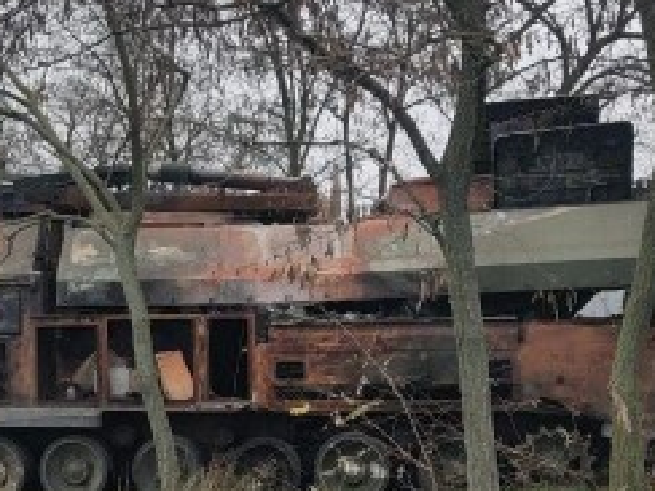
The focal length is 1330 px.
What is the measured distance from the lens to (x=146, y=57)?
8.99 metres

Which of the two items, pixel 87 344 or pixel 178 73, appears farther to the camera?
pixel 87 344

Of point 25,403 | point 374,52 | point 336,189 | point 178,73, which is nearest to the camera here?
point 374,52

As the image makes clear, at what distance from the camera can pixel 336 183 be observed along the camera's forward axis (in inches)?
408

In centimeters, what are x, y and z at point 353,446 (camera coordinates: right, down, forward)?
(22, 182, 1217)

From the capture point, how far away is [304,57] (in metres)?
6.49

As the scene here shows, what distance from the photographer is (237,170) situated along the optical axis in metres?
13.6

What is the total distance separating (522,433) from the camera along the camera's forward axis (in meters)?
12.0

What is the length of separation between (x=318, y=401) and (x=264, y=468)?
84 cm

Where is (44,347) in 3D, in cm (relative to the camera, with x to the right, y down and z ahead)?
(-275, 99, 1272)

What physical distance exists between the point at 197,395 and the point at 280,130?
10.4 ft

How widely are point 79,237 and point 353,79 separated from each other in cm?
681

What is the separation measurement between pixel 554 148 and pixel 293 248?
2444mm

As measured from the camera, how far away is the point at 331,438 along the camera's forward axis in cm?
1215

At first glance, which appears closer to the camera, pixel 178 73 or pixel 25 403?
pixel 178 73

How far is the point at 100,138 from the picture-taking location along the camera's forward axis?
11.5m

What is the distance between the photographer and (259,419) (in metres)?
12.4

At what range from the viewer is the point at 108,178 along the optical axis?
1138 cm

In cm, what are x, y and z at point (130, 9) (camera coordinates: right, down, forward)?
(-111, -134, 749)

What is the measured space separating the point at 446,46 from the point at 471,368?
150 centimetres

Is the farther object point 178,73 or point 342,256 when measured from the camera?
point 342,256

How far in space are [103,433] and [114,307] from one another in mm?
1277

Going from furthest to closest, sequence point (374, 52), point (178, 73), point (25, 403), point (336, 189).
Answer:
point (25, 403)
point (336, 189)
point (178, 73)
point (374, 52)
